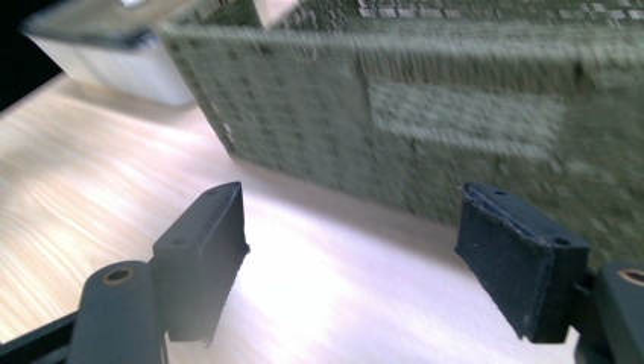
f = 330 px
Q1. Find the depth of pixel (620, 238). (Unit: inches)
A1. Pixel (620, 238) is at a depth of 5.8 in.

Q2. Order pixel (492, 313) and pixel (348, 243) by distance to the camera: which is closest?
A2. Between pixel (492, 313) and pixel (348, 243), the one that comes first in depth is pixel (492, 313).

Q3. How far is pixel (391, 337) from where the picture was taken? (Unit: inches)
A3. Measured from the camera, pixel (391, 337) is 6.9 in away.

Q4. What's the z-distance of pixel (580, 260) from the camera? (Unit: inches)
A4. Relative to the camera, pixel (580, 260) sits at a depth of 2.5 in.

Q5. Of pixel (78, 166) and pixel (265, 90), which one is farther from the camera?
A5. Comparing pixel (78, 166) and pixel (265, 90), the more distant object is pixel (78, 166).

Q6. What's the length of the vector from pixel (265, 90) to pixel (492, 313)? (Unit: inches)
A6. The direct distance between pixel (265, 90) and pixel (492, 313) works out to 7.0 in.

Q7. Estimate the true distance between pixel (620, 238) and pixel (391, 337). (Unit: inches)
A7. Pixel (620, 238) and pixel (391, 337) sit about 4.6 in from each other.

